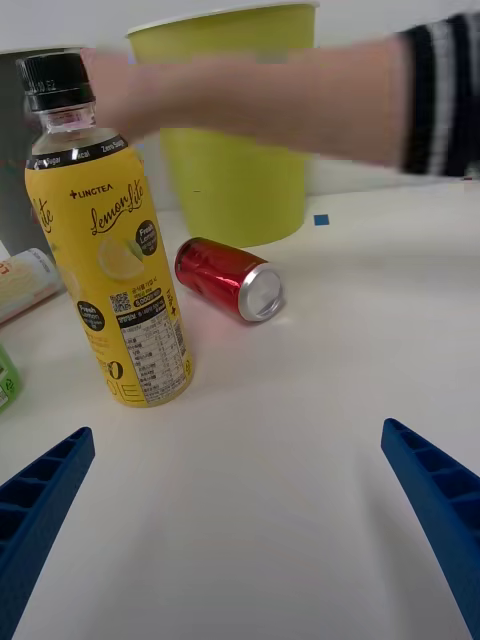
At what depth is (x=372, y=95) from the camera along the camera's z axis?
254 mm

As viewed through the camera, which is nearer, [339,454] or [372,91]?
[339,454]

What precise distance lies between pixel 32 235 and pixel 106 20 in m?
0.29

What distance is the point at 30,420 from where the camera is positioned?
0.28 metres

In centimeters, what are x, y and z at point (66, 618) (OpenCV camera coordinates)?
(-7.7, 13.3, 17.3)

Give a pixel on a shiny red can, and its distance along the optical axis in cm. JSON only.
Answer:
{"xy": [224, 279], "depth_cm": 33.1}

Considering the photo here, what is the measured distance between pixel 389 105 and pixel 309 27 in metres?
0.19

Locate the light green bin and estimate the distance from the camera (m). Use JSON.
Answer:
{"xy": [240, 190], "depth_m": 0.436}

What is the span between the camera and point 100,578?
0.18 metres

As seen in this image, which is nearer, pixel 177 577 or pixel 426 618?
pixel 426 618

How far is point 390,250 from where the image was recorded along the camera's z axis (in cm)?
42.5

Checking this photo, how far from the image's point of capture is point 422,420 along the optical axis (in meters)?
0.24

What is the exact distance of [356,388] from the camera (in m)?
0.27

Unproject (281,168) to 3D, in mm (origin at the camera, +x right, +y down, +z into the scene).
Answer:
(48, -169, 434)

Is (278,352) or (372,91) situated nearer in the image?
(372,91)

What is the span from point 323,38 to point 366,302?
1.212 ft

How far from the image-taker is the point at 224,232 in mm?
473

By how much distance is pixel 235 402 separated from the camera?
269mm

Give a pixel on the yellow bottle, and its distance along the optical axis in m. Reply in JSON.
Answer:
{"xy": [114, 289], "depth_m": 0.219}
